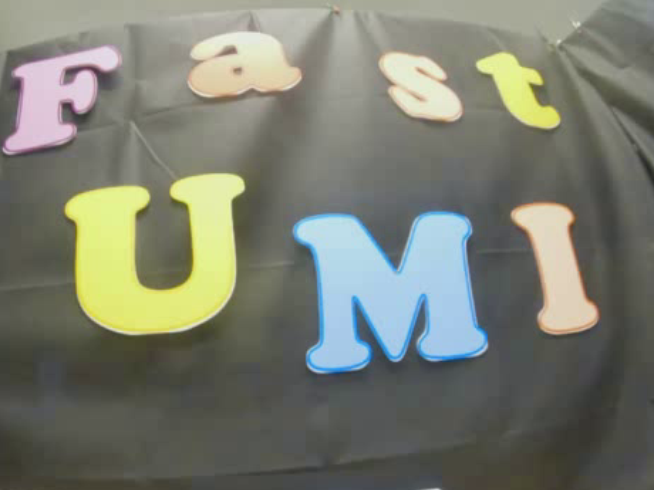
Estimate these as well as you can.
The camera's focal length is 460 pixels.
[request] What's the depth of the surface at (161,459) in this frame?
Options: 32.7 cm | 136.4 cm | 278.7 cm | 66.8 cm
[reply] 66.8 cm
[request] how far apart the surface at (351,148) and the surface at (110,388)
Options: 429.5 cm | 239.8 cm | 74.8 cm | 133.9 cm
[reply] 74.8 cm
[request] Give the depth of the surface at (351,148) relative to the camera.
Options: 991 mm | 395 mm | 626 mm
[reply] 991 mm
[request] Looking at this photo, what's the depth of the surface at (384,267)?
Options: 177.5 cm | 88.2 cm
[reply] 88.2 cm
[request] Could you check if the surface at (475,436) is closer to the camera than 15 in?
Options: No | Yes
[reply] No
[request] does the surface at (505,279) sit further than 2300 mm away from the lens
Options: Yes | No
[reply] No
